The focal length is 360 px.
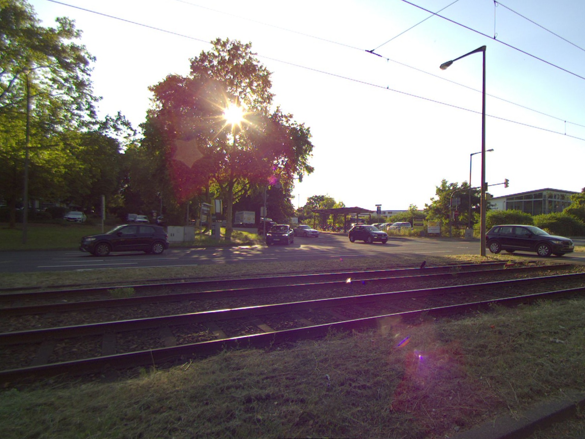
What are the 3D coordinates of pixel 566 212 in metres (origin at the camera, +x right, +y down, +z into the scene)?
(45.14, -1.15, 56.49)

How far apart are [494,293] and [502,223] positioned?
46704mm

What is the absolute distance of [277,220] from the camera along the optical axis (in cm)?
7918

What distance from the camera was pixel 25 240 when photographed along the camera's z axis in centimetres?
2398

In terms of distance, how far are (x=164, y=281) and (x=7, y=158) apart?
32.4m

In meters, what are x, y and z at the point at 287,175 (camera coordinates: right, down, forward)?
(-0.58, -4.87, 41.67)

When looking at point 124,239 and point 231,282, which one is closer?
point 231,282

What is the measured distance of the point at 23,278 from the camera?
8774mm

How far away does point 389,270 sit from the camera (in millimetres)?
11842

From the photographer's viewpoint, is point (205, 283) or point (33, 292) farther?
point (205, 283)

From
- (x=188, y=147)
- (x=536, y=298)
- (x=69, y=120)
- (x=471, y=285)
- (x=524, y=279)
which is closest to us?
(x=536, y=298)

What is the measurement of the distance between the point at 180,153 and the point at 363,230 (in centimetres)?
1679

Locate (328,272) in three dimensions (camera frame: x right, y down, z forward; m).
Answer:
(1.12, 1.55, 10.91)

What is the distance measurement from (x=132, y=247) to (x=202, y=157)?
19.9m

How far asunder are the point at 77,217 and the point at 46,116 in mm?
24489

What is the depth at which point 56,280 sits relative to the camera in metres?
8.69

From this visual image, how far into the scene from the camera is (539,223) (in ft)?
183

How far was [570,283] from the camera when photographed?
924 centimetres

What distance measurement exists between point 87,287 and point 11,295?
129 centimetres

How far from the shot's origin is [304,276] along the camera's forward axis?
10451 mm

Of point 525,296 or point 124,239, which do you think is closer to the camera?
point 525,296

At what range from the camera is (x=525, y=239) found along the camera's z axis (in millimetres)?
18652

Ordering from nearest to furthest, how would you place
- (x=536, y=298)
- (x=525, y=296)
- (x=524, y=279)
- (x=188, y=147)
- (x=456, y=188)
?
(x=536, y=298) < (x=525, y=296) < (x=524, y=279) < (x=188, y=147) < (x=456, y=188)
